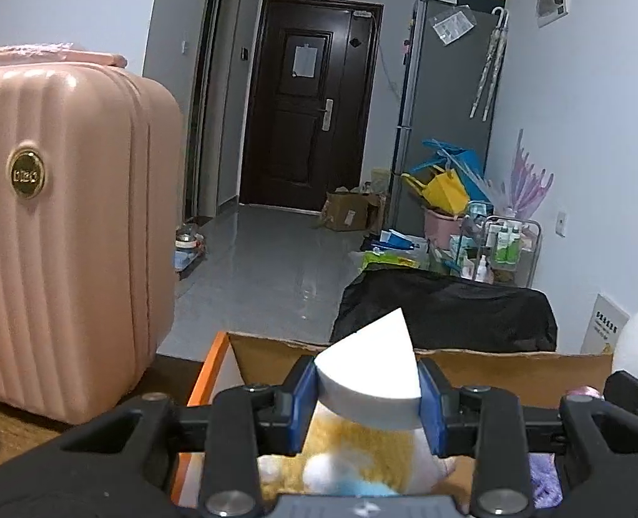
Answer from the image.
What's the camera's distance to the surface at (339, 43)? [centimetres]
414.6
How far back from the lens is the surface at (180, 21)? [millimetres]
2521
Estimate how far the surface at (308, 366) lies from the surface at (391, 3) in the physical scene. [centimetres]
459.3
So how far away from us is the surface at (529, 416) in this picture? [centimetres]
9.3
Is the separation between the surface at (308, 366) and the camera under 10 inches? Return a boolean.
True
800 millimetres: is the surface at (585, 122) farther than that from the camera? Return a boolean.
True
